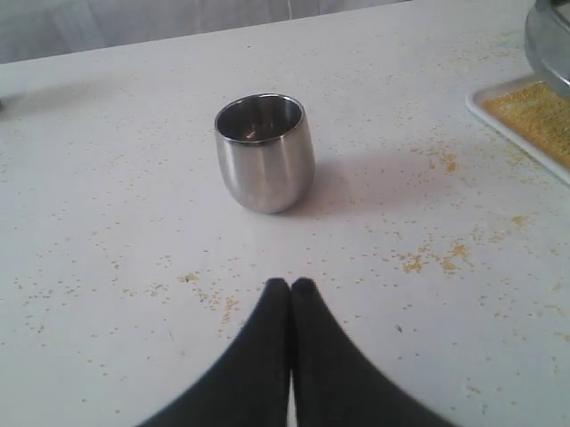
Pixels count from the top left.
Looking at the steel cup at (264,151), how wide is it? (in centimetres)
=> 7 cm
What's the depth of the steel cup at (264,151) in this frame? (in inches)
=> 12 in
